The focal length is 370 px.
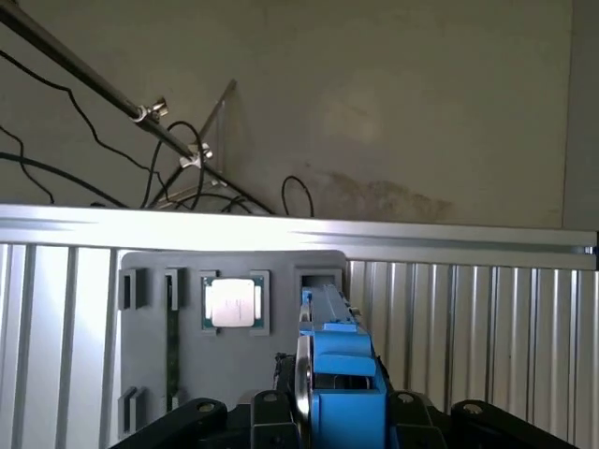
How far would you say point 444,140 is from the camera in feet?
3.981

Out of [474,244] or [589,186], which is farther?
[589,186]

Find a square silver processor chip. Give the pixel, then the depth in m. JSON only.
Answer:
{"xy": [231, 302], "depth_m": 0.324}

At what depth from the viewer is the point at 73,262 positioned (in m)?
0.345

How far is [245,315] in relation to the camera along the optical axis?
324mm

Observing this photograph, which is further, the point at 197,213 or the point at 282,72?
the point at 282,72

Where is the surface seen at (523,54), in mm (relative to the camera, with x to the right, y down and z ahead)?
(762, -591, 1234)

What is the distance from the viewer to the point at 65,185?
1.193 m

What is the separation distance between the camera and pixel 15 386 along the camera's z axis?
1.109 ft

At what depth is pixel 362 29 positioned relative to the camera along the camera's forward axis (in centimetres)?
122.6

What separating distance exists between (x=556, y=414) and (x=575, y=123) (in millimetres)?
1183

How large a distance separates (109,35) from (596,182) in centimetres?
160.2

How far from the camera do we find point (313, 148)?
1199mm

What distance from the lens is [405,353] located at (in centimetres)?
35.0

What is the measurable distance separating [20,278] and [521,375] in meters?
0.487

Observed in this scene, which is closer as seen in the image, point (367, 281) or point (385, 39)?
point (367, 281)

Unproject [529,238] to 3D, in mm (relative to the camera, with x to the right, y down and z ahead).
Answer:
(224, 9, 354)

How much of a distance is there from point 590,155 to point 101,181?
1.536 meters
